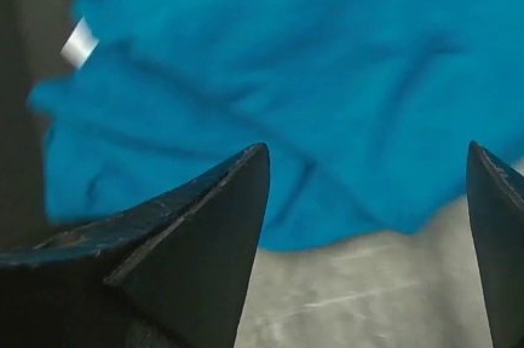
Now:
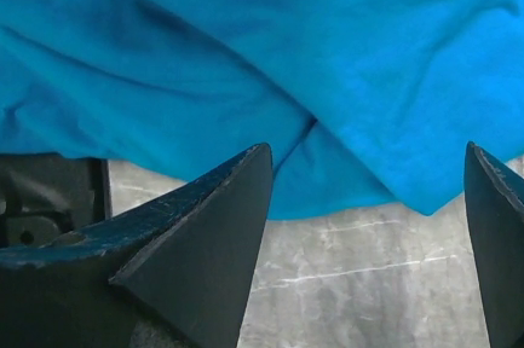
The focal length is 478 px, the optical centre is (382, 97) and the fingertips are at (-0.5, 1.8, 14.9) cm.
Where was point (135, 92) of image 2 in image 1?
[176, 157]
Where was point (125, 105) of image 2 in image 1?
[169, 168]
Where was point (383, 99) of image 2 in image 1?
[362, 137]
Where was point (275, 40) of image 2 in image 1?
[270, 98]
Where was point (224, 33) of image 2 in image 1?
[230, 96]
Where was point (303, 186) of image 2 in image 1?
[309, 221]
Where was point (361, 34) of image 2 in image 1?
[334, 87]
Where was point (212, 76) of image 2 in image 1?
[229, 138]
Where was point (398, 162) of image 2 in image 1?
[383, 189]
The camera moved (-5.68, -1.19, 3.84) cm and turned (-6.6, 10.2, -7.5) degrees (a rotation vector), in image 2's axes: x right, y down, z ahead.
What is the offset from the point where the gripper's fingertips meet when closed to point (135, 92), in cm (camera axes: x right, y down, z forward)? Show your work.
Same point in image 1: (176, 157)
Lens distortion: small
Corrected for the turn = (176, 157) rotated by (6.6, -10.2, 7.5) degrees = (64, 69)
Shift in x = 64 - 135 = -71 px
Pixels from centre = 64 - 382 = -318 px
Depth = (focal length * move right - pixels from centre * move ahead) / shift = (478 * (-5.68) - (-318) * 3.84) / (-71) = (-2715.04 - (-1221.12)) / (-71) = -1493.92 / (-71) = 21.0 cm
Right of the camera = (x - centre x) * depth / focal length = (135 - 382) * 21.0 / 478 = -10.9 cm
Down from the camera = (y - centre y) * depth / focal length = (92 - 97) * 21.0 / 478 = -0.2 cm
Offset = (right, down, depth) - fingertips = (-10.9, -0.2, 21.0) - (-0.5, 1.8, 14.9) = (-10.4, -2.0, 6.1) cm
Would the fingertips close on that exact spot? no
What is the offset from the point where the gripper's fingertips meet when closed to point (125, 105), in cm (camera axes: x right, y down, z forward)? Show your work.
Same point in image 1: (169, 168)
Lens distortion: small
Corrected for the turn = (169, 168) rotated by (6.6, -10.2, 7.5) degrees = (54, 80)
Shift in x = 54 - 125 = -71 px
Pixels from centre = 54 - 382 = -328 px
Depth = (focal length * move right - pixels from centre * move ahead) / shift = (478 * (-5.68) - (-328) * 3.84) / (-71) = (-2715.04 - (-1259.52)) / (-71) = -1455.52 / (-71) = 20.5 cm
Right of the camera = (x - centre x) * depth / focal length = (125 - 382) * 20.5 / 478 = -11.0 cm
Down from the camera = (y - centre y) * depth / focal length = (105 - 97) * 20.5 / 478 = 0.3 cm
Offset = (right, down, depth) - fingertips = (-11.0, 0.3, 20.5) - (-0.5, 1.8, 14.9) = (-10.5, -1.5, 5.6) cm
Would the fingertips close on that exact spot? no
